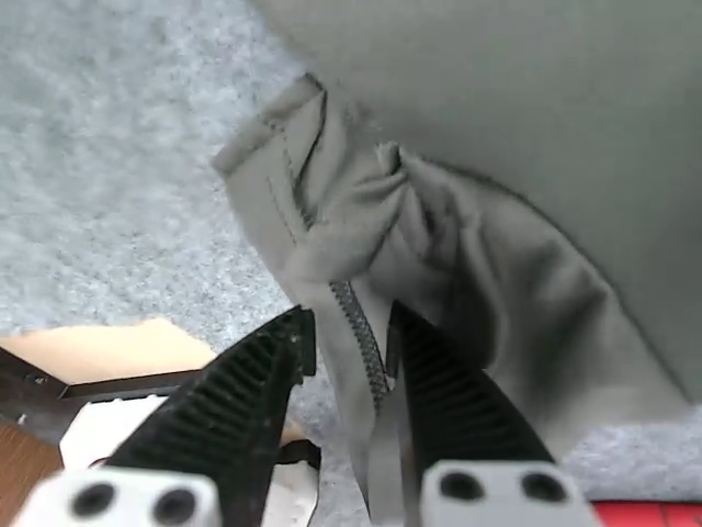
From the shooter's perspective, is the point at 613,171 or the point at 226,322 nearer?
the point at 613,171

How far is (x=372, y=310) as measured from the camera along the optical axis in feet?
0.453

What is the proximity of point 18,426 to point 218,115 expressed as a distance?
0.556 feet

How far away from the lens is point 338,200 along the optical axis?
0.397ft

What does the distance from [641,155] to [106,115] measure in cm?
12.3

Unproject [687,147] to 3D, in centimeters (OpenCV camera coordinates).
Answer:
(7.3, -2.3, 10.6)

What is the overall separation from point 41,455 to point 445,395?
19.6 cm

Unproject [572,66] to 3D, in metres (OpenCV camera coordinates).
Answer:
(0.047, -0.039, 0.103)

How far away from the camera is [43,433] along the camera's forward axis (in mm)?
207

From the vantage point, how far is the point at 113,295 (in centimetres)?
15.6

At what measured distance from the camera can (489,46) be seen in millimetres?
103

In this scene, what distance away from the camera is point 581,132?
0.109 m

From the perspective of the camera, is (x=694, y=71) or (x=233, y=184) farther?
(x=233, y=184)

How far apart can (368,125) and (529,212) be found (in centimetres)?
4.3

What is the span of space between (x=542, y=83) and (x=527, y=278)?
4.7 cm

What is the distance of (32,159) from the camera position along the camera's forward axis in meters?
0.131

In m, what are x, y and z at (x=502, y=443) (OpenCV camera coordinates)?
(0.027, 0.032, 0.086)

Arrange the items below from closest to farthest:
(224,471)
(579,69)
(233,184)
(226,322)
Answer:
(224,471) < (579,69) < (233,184) < (226,322)

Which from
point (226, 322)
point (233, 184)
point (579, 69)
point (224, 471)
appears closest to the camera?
point (224, 471)

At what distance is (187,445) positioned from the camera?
0.086 meters

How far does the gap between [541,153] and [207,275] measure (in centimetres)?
9.5

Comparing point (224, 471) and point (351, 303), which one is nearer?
point (224, 471)

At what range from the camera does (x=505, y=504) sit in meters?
0.073
